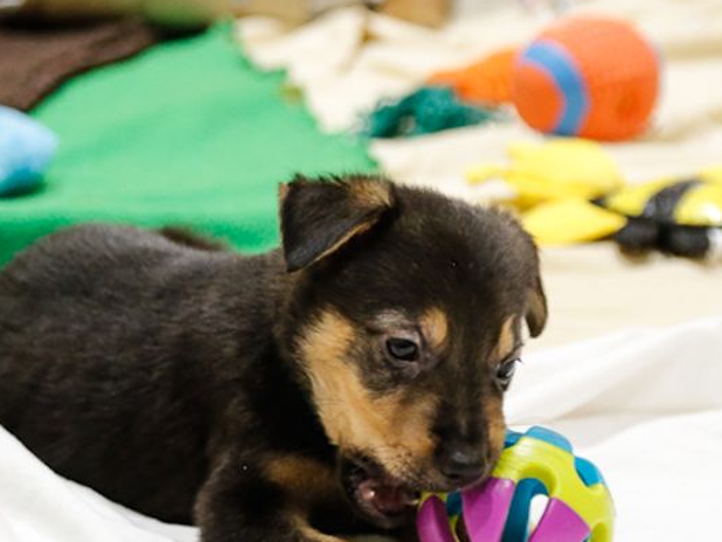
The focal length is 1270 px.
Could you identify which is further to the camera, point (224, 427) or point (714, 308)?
point (714, 308)

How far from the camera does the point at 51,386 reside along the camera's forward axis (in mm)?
2118

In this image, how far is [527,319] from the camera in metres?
2.11

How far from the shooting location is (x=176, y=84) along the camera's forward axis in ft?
14.3

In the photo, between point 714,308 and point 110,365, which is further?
point 714,308

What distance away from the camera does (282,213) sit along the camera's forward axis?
1.83m

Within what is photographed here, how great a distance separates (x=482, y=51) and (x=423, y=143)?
1362 mm

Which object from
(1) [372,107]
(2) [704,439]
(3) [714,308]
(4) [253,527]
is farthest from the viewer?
(1) [372,107]

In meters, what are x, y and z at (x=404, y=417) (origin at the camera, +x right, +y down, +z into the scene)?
(0.06, 0.21, 1.77)

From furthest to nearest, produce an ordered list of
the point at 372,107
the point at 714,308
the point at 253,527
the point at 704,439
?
the point at 372,107 > the point at 714,308 > the point at 704,439 > the point at 253,527

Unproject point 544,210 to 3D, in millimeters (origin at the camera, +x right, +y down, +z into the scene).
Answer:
(458, -150, 3201)

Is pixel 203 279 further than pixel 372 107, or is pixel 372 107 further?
pixel 372 107

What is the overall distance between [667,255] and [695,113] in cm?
123

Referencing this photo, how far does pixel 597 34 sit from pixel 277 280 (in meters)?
2.15

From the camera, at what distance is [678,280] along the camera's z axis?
2.97 m

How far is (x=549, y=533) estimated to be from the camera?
1.71 m

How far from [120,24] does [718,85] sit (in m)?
2.22

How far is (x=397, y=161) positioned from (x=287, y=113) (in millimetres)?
577

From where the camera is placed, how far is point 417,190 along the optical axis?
2.01m

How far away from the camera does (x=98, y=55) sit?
14.8 ft

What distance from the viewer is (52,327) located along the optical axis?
7.08 feet

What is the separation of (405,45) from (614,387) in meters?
3.00

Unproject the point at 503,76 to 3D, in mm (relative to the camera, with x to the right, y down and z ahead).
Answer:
(488, -670, 4416)
